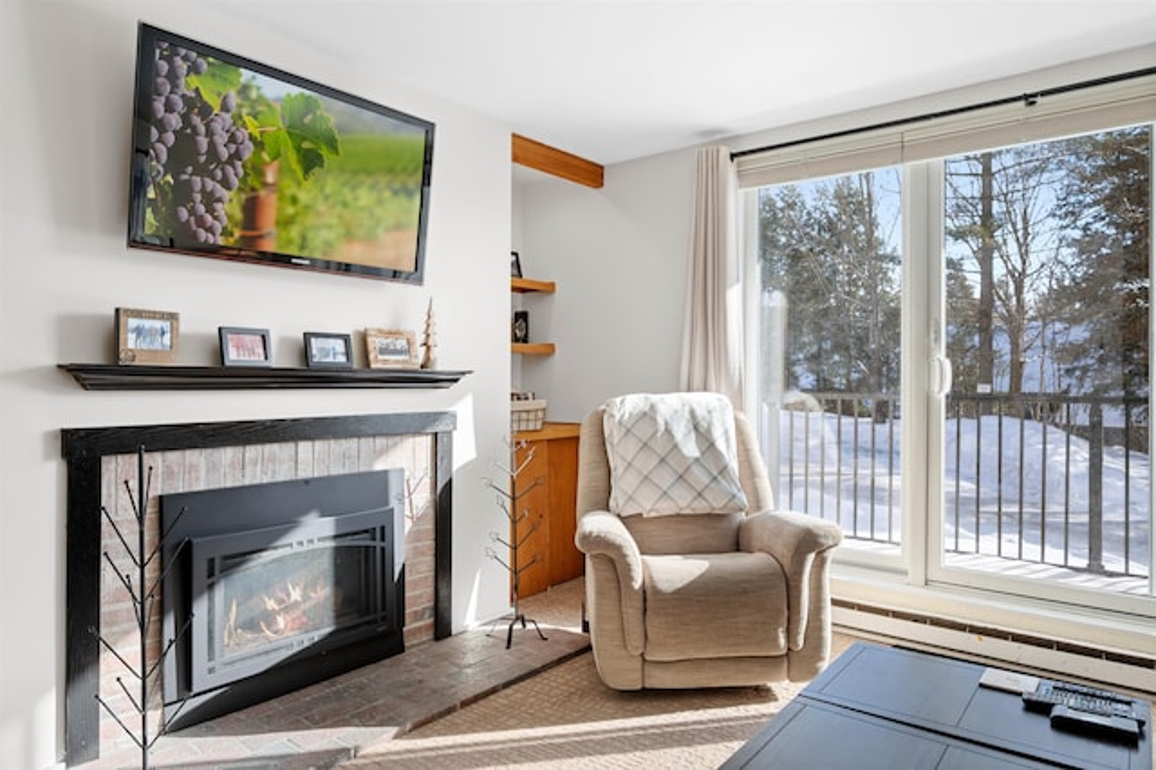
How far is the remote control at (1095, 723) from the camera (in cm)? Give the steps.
Edge pixels: (1049, 715), (1141, 733)
Physical size parallel to the image plane ≈ 20.6 cm
Size in pixels = √((1141 − 1049)² + (733 − 715)²) = 94 px
Focal length ≈ 740 px
Depth = focal length × physical size ÷ size in pixels = 740 × 20.6 ÷ 94 = 162.2 cm
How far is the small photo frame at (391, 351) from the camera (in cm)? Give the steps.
Edge pixels: (365, 347), (418, 347)
Physical size parallel to the image plane ≈ 21.3 cm
Size in pixels = 418 − 365 = 53 px
Depth = focal length × physical size ÷ size in pixels = 740 × 21.3 ÷ 53 = 297.4 cm
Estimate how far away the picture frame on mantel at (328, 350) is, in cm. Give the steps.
Edge pixels: (303, 350), (353, 350)
Physical size parallel to the image plane ≈ 18.2 cm
Size in pixels = 353 − 303 = 50 px
Depth = focal length × physical size ÷ size in pixels = 740 × 18.2 ÷ 50 = 269.4 cm
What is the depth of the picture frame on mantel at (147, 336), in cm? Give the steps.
Edge pixels: (114, 336), (178, 336)
Physical size parallel to the image plane ≈ 19.5 cm
Size in pixels = 178 − 114 = 64 px
Depth = focal length × physical size ÷ size in pixels = 740 × 19.5 ÷ 64 = 225.5 cm
